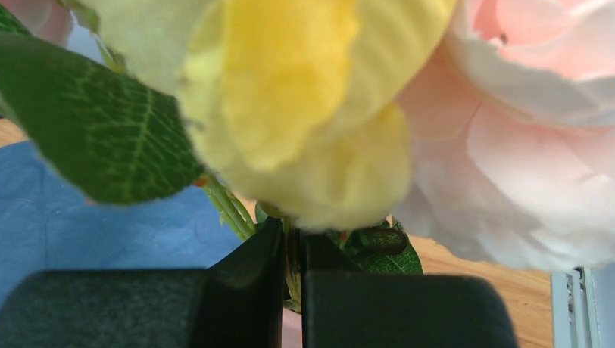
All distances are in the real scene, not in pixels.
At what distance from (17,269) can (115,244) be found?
0.13 metres

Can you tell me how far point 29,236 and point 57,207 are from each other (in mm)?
51

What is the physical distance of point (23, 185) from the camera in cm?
51.8

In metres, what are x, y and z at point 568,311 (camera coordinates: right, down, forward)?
(0.359, 0.189, 0.443)

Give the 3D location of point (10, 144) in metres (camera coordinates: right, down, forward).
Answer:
(-0.514, -0.050, 0.561)

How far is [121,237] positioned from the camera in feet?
1.55

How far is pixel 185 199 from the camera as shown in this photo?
50.8 cm

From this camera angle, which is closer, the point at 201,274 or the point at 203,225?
the point at 201,274

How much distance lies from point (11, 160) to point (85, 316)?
0.70 metres

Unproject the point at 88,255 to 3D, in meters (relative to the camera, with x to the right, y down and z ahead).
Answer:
(-0.308, 0.115, 0.457)

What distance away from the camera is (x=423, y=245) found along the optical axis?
479mm

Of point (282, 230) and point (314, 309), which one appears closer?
point (314, 309)

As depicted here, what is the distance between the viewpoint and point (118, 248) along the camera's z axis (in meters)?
0.46

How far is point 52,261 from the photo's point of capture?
1.483 feet

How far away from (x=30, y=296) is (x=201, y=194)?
1.646 feet

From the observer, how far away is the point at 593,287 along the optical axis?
465mm

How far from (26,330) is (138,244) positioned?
1.628 feet

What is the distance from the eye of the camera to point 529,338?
30 mm

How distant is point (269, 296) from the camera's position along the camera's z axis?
0.282ft

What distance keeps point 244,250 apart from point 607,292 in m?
0.59

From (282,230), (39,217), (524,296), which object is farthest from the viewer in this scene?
(39,217)

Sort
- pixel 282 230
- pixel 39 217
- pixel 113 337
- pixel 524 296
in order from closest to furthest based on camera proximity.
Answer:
pixel 113 337, pixel 282 230, pixel 524 296, pixel 39 217
